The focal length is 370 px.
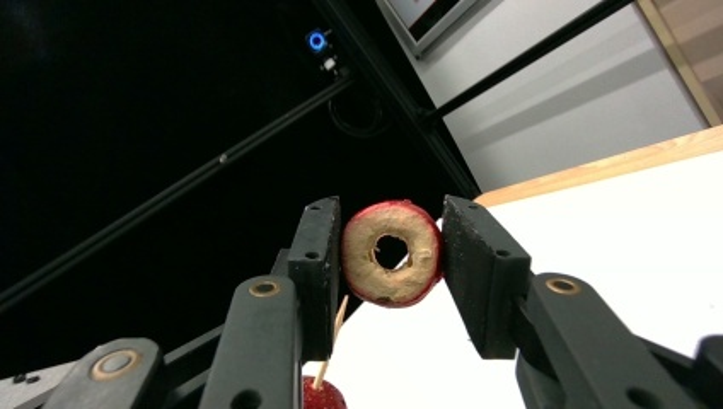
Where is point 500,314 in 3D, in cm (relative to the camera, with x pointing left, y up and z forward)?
(-2.8, -2.2, 7.3)

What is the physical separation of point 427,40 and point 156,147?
1207 millimetres

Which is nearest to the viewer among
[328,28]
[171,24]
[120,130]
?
[120,130]

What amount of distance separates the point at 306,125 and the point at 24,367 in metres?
1.13

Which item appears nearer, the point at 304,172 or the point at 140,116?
the point at 140,116

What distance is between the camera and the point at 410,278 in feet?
0.27

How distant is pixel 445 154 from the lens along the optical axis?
1.61 m

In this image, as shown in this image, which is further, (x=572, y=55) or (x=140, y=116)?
(x=572, y=55)

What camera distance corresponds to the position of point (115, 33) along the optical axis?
1194 mm

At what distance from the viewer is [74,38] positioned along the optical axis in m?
1.14

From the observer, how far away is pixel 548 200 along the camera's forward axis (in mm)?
431

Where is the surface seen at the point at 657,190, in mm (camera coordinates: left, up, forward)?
(-252, 12, 313)

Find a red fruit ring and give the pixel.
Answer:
(393, 254)

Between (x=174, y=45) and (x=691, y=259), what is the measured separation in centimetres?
147.6

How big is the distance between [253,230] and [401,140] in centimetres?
76.4

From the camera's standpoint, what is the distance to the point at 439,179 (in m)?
1.66

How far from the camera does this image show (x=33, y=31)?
3.590 ft

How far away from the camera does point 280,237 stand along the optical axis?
1380 millimetres
